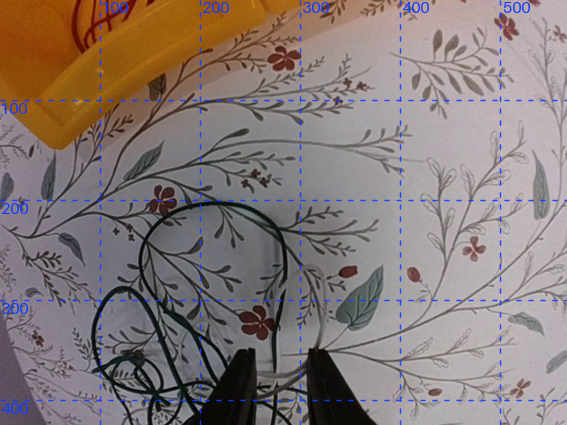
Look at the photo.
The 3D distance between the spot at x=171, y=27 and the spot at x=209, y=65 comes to 4.0 cm.
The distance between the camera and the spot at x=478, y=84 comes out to 11.8 cm.
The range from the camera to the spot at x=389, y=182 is 12.7 cm.
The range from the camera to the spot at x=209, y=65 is 13.6 cm.
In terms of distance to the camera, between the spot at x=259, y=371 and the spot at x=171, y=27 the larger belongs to the spot at x=259, y=371.
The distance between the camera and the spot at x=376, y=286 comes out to 13.0 cm.
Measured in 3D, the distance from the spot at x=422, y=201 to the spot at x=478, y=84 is 6.8 cm.
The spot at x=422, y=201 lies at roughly 12.5 cm from the camera.
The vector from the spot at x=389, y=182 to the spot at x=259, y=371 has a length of 11.2 cm.
